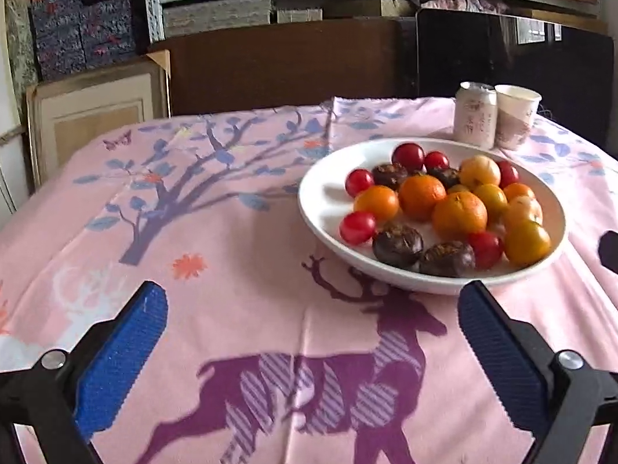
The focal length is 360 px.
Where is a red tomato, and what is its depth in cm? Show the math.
Location: (356, 229)
Endpoints: (340, 228), (375, 228)
Span in the image = 375 - 340 = 35 px
Real span ≈ 3.0 cm
Distance = focal length * real span / span in the image = 360 * 3.0 / 35 = 30.9 cm
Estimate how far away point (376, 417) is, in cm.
17.0
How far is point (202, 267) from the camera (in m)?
0.291
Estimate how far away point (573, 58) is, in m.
1.081
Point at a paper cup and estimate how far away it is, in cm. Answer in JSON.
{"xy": [517, 103], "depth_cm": 43.4}
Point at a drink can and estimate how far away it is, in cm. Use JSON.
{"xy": [476, 101], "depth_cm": 44.6}
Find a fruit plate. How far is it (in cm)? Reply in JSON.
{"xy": [324, 203], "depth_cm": 34.2}
